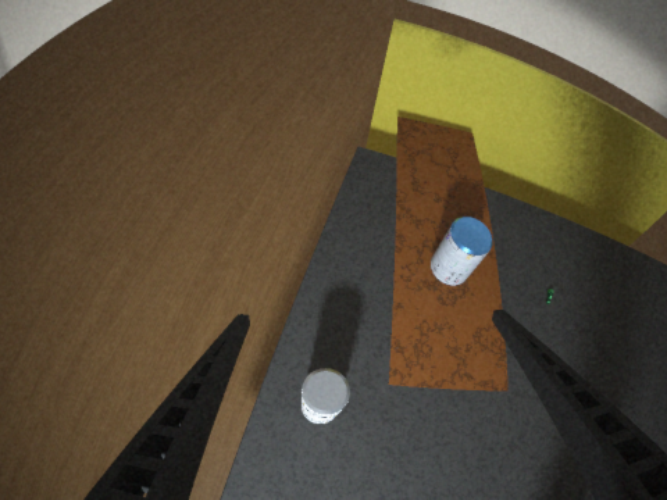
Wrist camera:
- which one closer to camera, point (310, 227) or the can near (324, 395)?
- The can near (324, 395).
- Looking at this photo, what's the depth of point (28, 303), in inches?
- The camera is 53.2 in from point (28, 303).
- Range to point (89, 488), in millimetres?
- Maybe 984 mm.
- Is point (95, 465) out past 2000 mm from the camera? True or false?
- false
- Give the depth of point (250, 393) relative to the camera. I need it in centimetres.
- About 129.9 cm.
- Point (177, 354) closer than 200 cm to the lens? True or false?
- true
